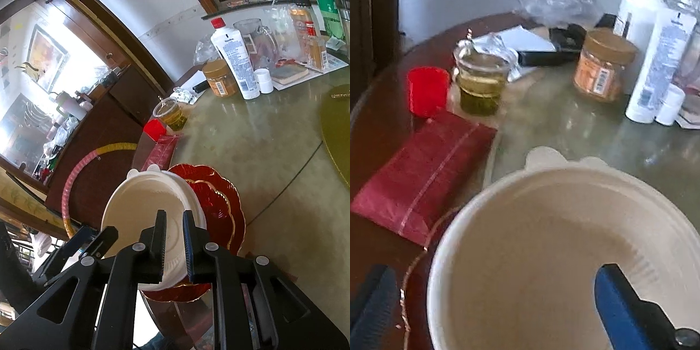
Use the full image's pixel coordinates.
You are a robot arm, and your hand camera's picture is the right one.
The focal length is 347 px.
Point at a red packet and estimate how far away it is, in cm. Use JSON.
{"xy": [426, 172], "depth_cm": 33.1}
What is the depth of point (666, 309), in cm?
17.1
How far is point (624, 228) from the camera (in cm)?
18.9
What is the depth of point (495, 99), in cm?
42.5
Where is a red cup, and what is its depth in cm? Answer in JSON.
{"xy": [427, 88], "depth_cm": 40.9}
